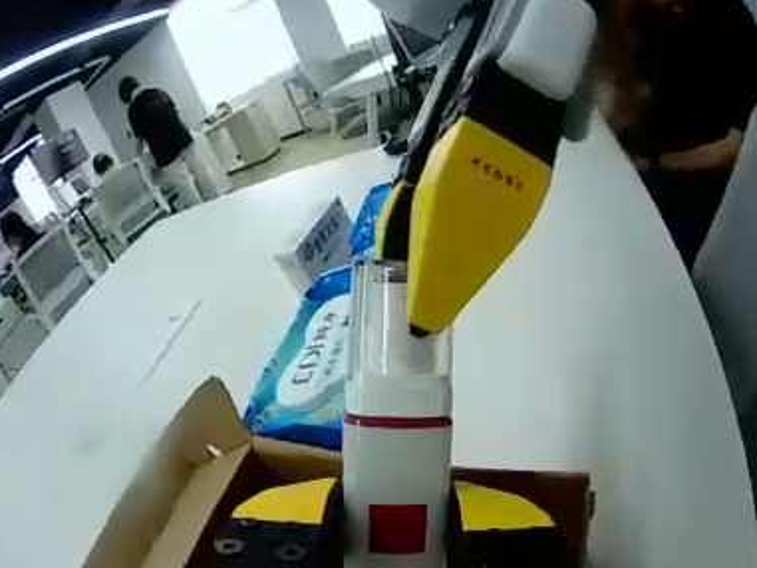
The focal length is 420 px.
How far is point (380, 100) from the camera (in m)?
2.168
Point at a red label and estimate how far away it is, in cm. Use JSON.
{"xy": [396, 527], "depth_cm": 9.6}
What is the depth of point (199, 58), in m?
4.115
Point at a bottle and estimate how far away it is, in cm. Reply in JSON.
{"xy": [396, 449], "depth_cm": 10.0}
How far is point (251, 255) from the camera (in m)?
0.602
